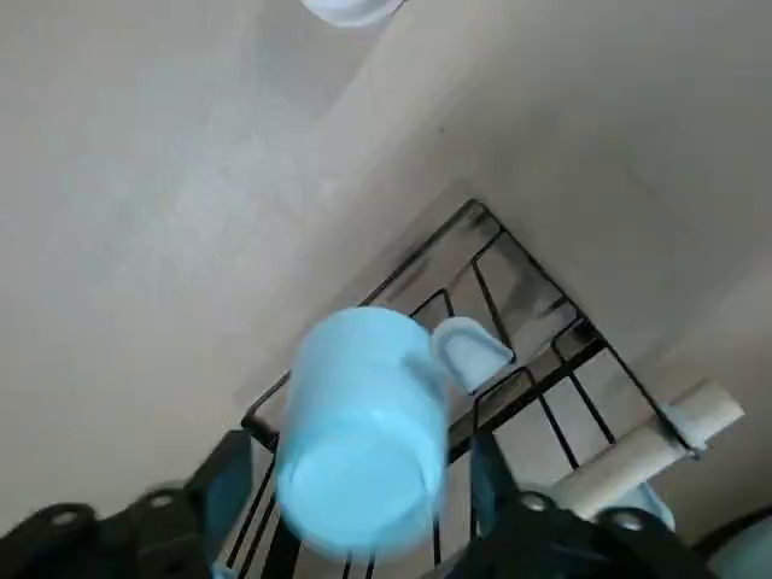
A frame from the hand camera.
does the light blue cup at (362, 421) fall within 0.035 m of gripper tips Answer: yes
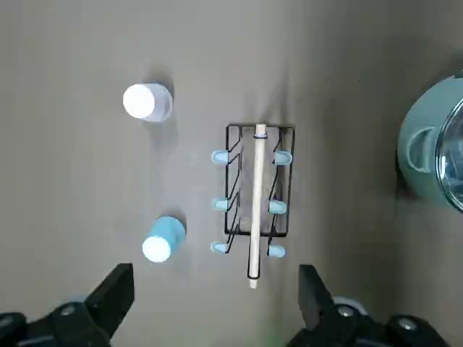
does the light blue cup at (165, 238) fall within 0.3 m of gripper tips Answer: no
